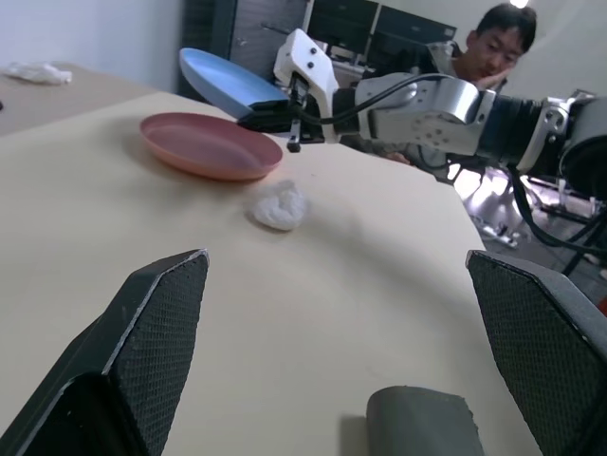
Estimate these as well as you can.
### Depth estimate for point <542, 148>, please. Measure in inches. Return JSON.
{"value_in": 12.9}

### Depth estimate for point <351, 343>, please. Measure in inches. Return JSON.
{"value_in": 10.8}

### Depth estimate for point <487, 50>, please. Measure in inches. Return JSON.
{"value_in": 43.6}

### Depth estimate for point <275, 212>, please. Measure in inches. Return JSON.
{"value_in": 15.1}

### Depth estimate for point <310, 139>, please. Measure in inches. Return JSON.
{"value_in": 16.5}

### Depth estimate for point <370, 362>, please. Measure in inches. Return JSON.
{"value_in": 10.4}

